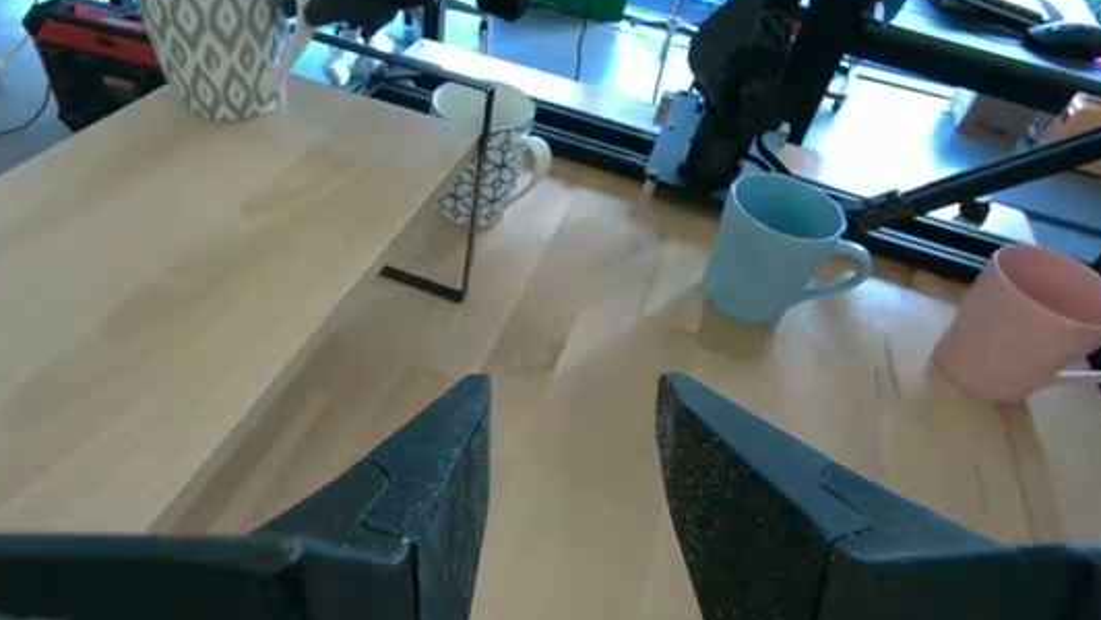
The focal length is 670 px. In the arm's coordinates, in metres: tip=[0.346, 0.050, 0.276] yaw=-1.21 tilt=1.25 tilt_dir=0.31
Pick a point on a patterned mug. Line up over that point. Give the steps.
Patterned mug: at (515, 141)
Going straight down, the gripper lands: below the picture
Gap right in the picture: about 0.016 m
Gap up in the picture: about 0.416 m
Picture right, in the arm's axes = (cos(yaw), sin(yaw)) = (cos(-1.21), sin(-1.21)) = (0.353, -0.936)
Picture up, in the arm's axes = (-sin(yaw), cos(yaw)) = (0.936, 0.353)
Move = gap right * picture right + gap up * picture up = 0.016 * (0.353, -0.936) + 0.416 * (0.936, 0.353) = (0.395, 0.132) m
Goal = tip + move = (0.346, 0.050) + (0.395, 0.132) = (0.741, 0.182) m
Length of the move = sqrt(0.395^2 + 0.132^2) = 0.416 m
Already lined up (within 0.02 m)? 0.416 >= 0.02, so no
